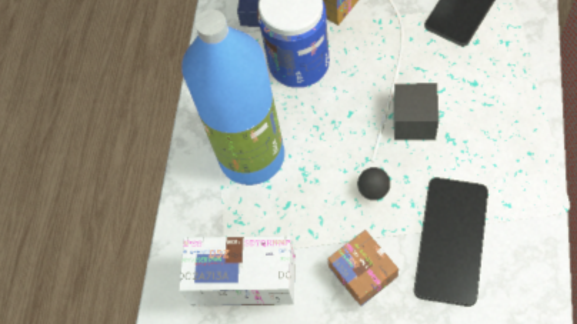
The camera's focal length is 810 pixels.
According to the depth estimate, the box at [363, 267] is 0.966 m from the camera.
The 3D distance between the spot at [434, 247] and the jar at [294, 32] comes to 0.317 m.
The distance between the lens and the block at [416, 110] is 1.025 m.
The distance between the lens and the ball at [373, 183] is 1.005 m.
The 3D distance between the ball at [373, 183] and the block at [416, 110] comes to 0.110 m.
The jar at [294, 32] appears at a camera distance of 0.991 m.
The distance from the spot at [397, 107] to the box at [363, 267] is 0.211 m.
